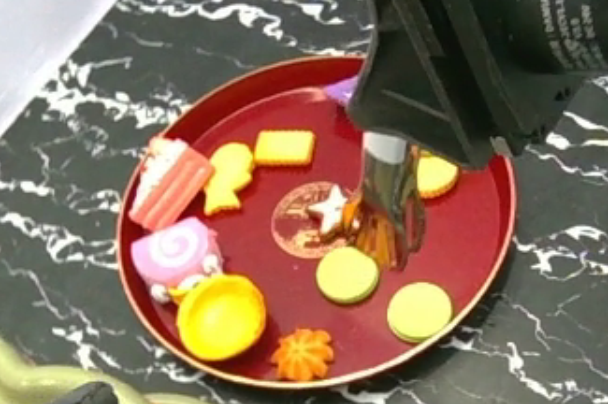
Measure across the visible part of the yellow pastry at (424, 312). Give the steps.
True size ≈ 4.5 cm
Endpoints: (388, 312), (451, 312)
Apparent size = 451 − 388 = 63 px
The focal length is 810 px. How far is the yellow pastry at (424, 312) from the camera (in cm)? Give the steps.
Depth = focal length × true size ÷ apparent size = 810 × 4.5 ÷ 63 = 57.9 cm
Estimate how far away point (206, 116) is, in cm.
68.1
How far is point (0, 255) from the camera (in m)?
0.66
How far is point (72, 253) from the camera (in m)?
0.65
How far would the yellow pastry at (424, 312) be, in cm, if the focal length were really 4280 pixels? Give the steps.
Depth = focal length × true size ÷ apparent size = 4280 × 4.5 ÷ 63 = 305.7 cm
